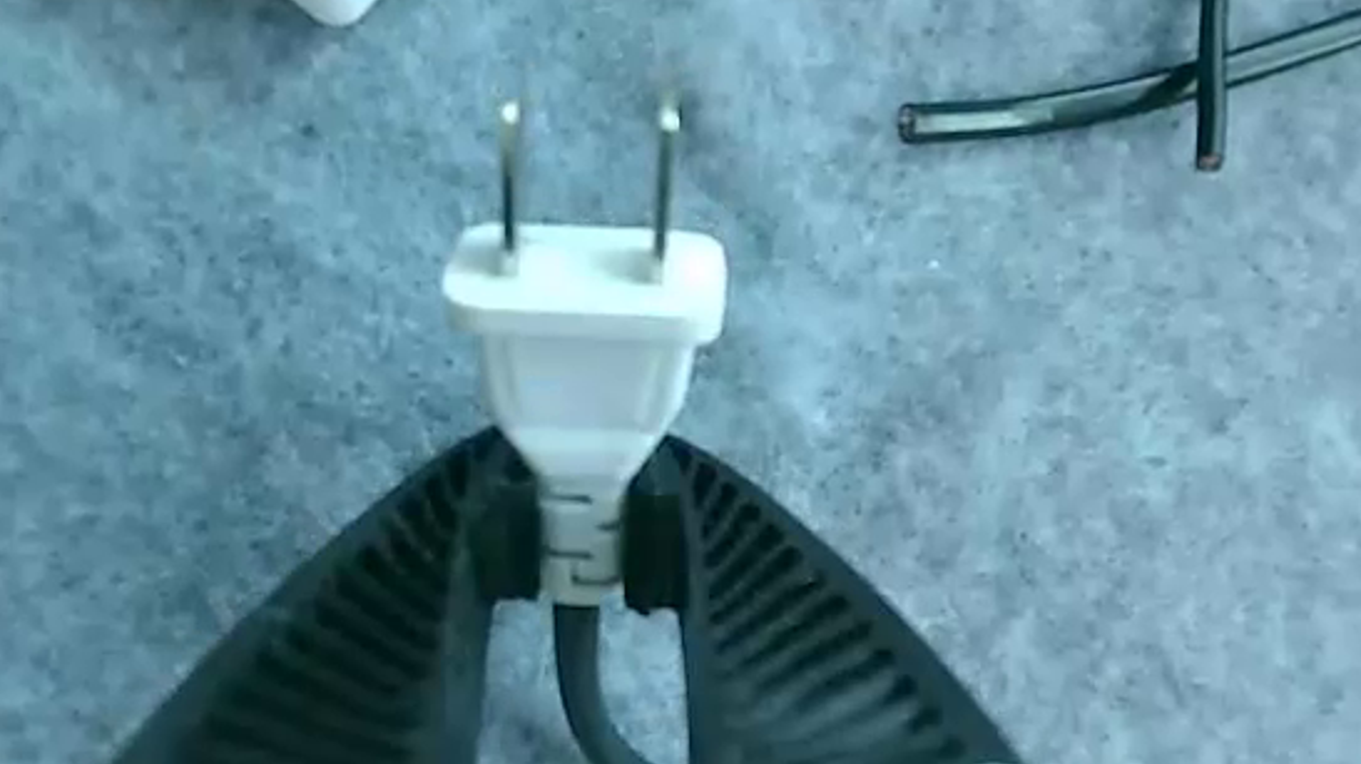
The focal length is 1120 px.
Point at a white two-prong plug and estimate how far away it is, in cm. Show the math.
Pixel: (593, 319)
Edges: (483, 377), (726, 295)
Size in pixels = √((726 - 483)² + (377 - 295)²) = 256 px
Real size ≈ 2.4 cm
Distance = focal length · real size / size in pixels = 1120 · 2.4 / 256 = 10.5 cm
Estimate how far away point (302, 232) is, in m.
0.134
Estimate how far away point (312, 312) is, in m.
0.133
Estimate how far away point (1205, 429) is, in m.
0.152
